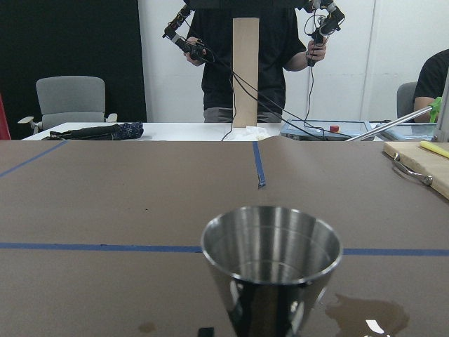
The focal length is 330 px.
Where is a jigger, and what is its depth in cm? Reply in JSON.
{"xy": [273, 256], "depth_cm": 13.7}
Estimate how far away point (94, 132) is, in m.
1.014
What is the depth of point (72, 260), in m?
0.299
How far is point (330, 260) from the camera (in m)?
0.117
